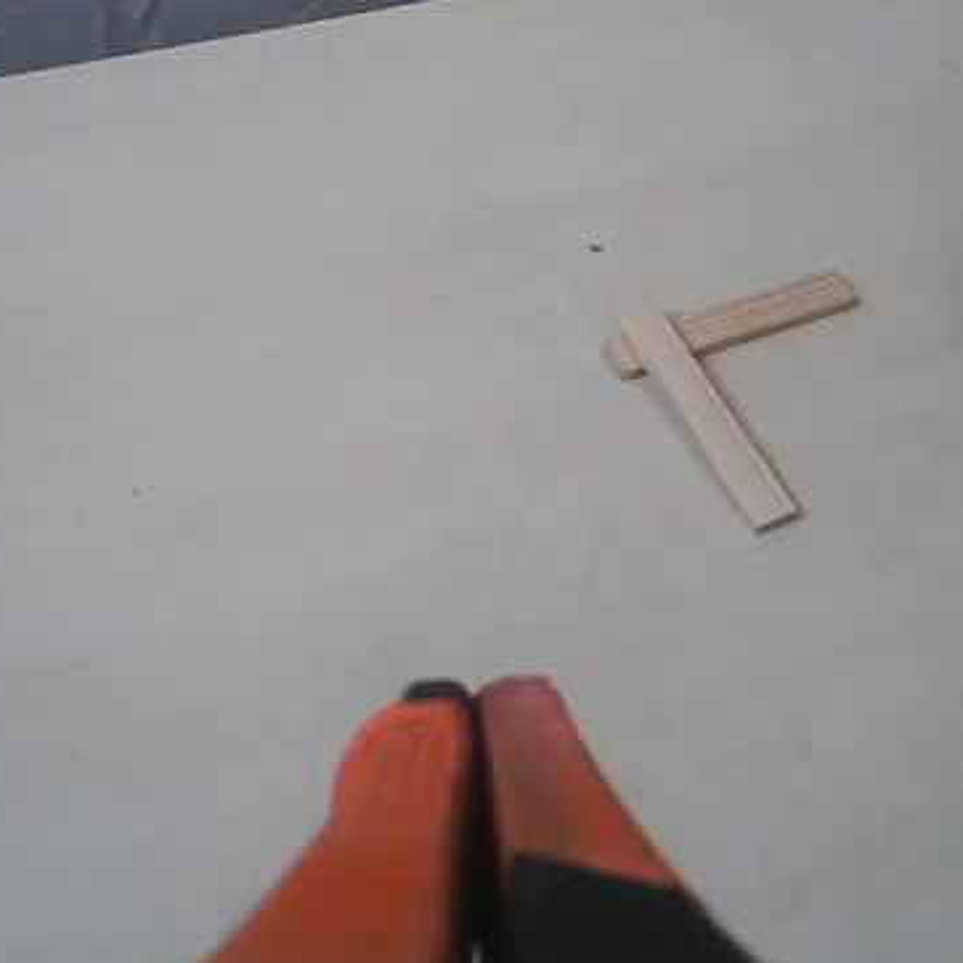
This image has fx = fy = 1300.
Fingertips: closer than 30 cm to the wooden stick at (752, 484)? Nope
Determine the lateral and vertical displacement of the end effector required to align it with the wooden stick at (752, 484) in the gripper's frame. Right by 10.5 cm and down by 12.2 cm
